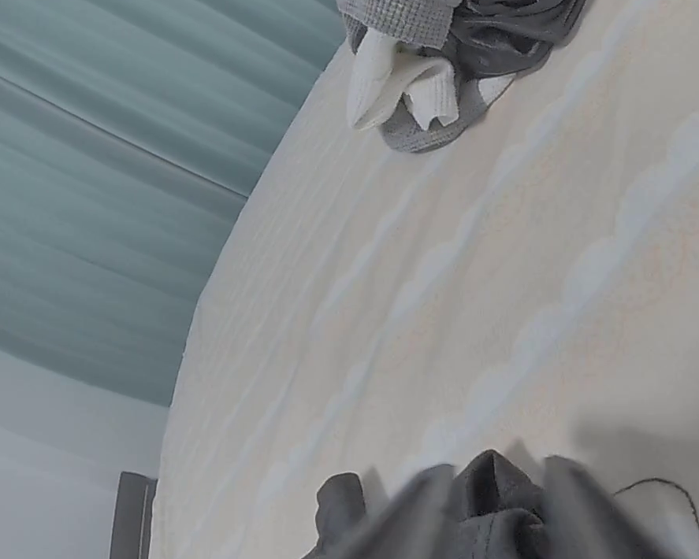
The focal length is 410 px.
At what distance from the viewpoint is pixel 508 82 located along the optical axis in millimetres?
195

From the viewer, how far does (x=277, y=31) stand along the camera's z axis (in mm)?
1298

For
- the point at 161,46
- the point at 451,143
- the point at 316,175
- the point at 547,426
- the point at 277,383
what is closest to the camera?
the point at 547,426

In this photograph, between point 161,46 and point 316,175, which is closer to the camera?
point 316,175

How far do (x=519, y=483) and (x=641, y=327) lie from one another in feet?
0.189

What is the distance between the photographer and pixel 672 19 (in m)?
0.107

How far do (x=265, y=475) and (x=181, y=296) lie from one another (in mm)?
1869

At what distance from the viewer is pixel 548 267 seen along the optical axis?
131 mm

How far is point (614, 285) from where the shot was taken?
0.104 meters

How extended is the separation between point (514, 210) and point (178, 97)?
5.199 feet

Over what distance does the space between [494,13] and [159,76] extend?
5.093 ft

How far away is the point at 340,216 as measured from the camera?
36.4cm

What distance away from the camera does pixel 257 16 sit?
1.263 metres

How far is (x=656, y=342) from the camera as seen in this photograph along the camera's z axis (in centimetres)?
8.7

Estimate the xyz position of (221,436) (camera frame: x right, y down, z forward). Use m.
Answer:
(-0.163, 0.189, 0.505)

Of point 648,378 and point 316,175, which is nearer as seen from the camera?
point 648,378

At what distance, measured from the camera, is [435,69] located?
0.208 meters

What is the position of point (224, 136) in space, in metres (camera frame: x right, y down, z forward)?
(-0.488, -0.521, 1.539)

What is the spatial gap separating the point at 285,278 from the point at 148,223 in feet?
5.062

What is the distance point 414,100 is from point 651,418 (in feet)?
0.671

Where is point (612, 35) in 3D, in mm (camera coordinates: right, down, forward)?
(108, -110, 135)

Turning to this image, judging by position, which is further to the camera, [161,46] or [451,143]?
[161,46]

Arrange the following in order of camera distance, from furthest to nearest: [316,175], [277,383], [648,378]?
[316,175]
[277,383]
[648,378]
